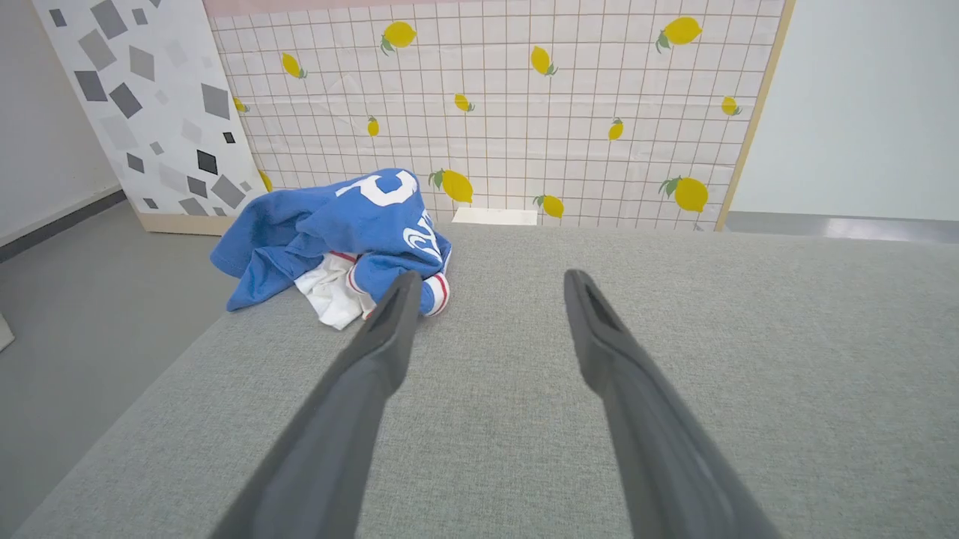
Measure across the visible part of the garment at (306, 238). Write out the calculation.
Physical size ≈ 22.4 cm
Endpoints: (223, 237), (448, 242)
Size in the image = √((448 - 223)² + (242 - 237)²) = 225 px
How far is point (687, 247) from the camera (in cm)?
39.1
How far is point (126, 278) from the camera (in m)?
1.020
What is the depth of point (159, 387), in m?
0.280
